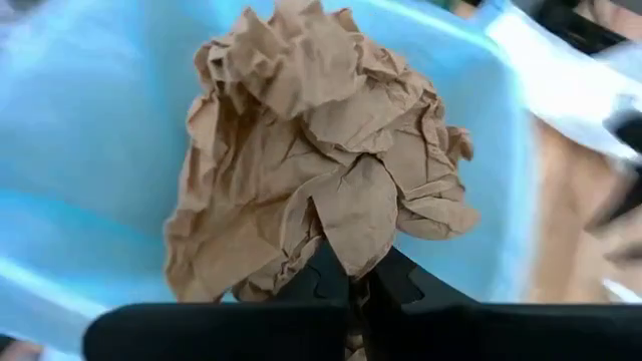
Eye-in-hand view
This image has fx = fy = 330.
Of the point at column 569, row 259 and the point at column 549, row 124, is the latter farther from the camera? Return a boolean.
Answer: True
Judge whether the point at column 327, row 166 lies more than 200 mm away from the camera. Return a boolean.
Answer: False
What's the distance to the point at column 529, row 40 from the camera position (mm)?
Answer: 551 mm
What's the extra depth of the point at column 611, row 212 beyond the point at column 329, row 226 (mm)?
Answer: 234 mm
How far away does the point at column 545, row 179 sit from the point where this was shot (mm)?
Answer: 481 mm
need distance the point at column 529, row 40 to the point at column 549, row 124
[mm]
Answer: 155 mm
Using depth, how far is the point at column 611, row 212 from the point at column 545, row 179 (mm)?
Answer: 163 mm
